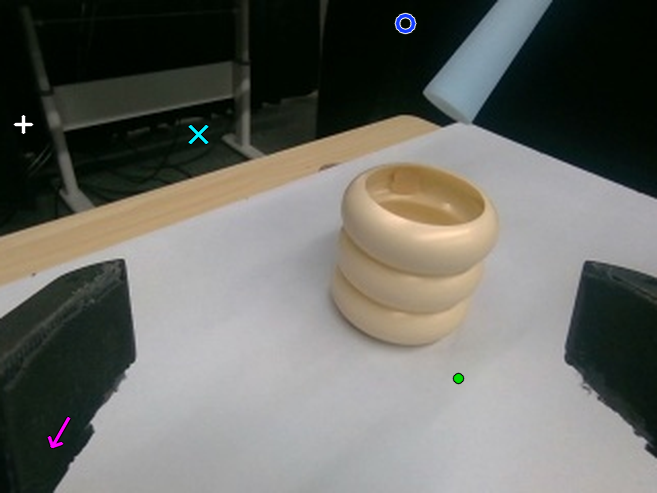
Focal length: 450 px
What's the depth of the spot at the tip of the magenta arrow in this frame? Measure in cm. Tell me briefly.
Depth: 6.1 cm.
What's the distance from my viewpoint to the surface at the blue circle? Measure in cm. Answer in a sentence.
The camera is 129.6 cm from the surface at the blue circle.
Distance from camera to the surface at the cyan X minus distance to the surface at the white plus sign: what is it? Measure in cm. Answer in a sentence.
It's 65.4 cm farther away.
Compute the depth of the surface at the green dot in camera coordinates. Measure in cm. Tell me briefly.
Estimated at 30.3 cm.
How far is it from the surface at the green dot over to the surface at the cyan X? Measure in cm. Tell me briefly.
roughly 200.9 cm
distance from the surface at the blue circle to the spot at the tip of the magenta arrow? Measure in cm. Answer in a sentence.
The distance is about 143.1 cm.
